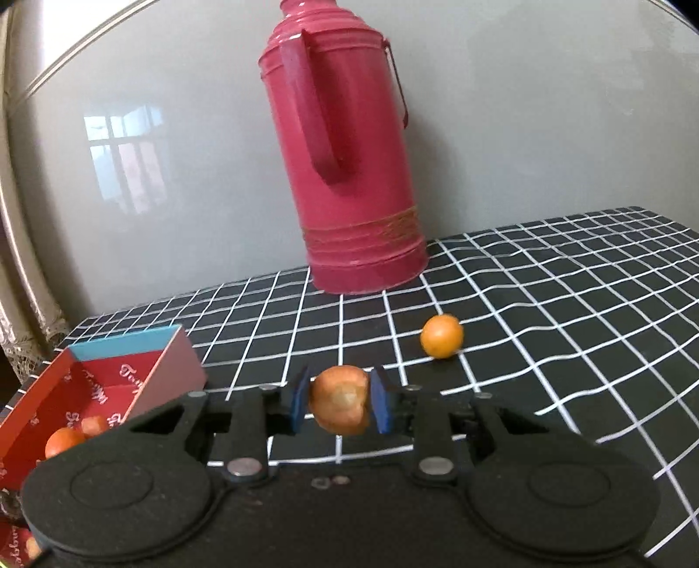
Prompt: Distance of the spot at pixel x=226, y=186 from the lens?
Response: 43.9 cm

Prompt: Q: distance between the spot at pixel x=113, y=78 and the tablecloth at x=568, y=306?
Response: 71.0 cm

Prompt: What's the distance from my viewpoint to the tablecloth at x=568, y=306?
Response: 24.4 cm

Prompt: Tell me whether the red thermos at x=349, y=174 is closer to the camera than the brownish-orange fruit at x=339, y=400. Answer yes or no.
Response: no

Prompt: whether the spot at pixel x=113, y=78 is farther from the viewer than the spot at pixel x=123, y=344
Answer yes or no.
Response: yes

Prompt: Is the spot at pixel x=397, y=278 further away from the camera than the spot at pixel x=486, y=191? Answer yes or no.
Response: no

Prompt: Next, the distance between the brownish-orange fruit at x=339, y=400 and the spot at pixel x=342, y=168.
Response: 22.7 cm

